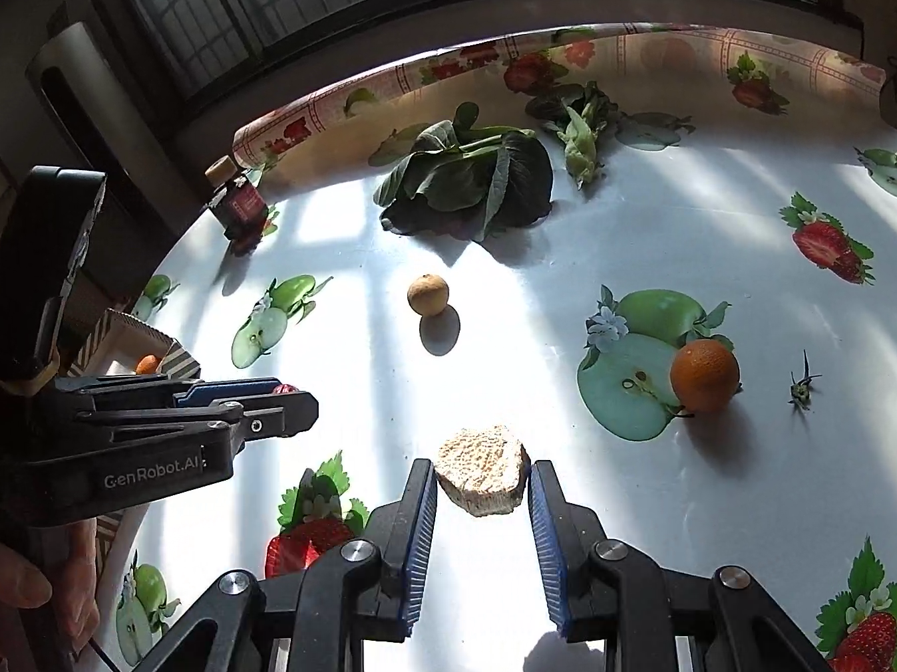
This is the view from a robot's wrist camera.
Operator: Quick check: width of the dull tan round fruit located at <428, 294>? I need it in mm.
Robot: 23 millimetres
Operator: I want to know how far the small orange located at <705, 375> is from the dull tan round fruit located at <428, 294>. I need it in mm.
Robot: 148 millimetres
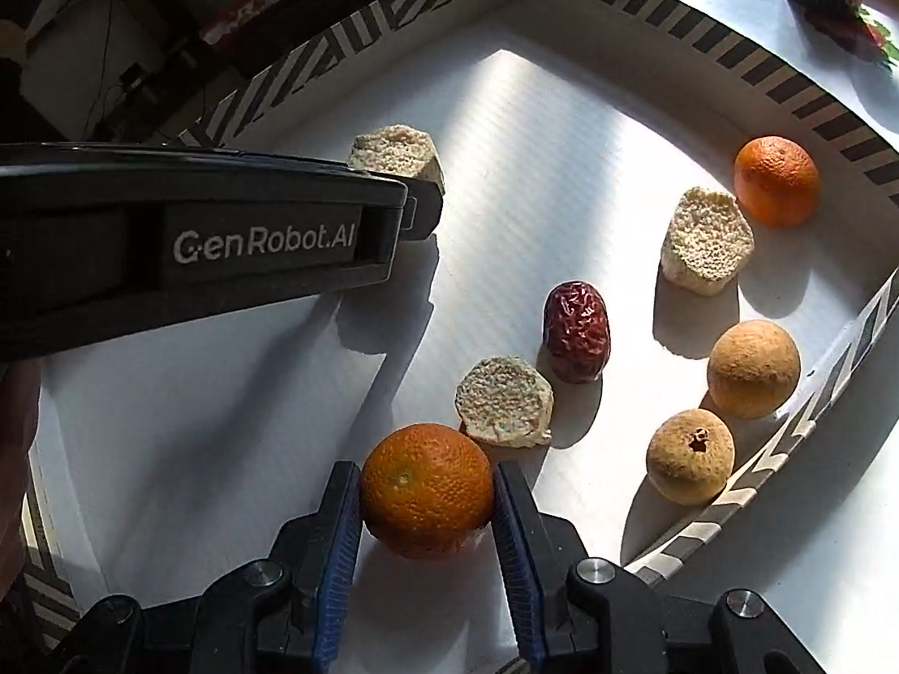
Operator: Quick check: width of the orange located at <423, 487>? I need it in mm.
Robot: 30 millimetres
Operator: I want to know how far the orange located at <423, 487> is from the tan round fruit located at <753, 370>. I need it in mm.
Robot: 84 millimetres
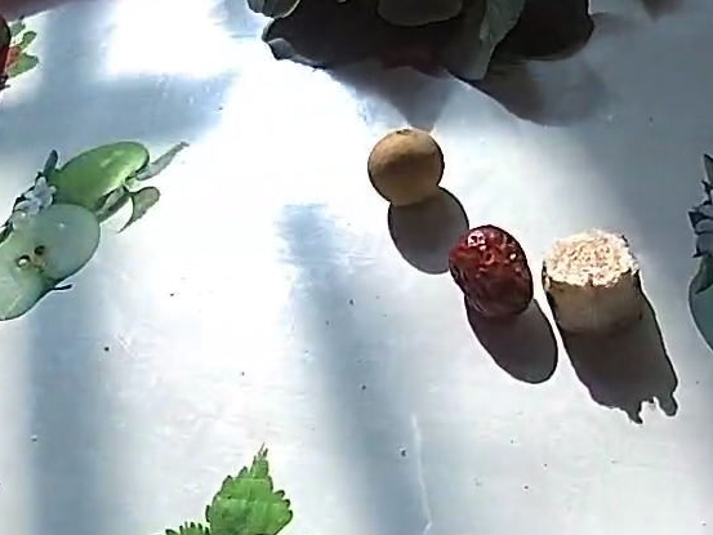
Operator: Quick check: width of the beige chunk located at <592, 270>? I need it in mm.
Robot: 25 millimetres
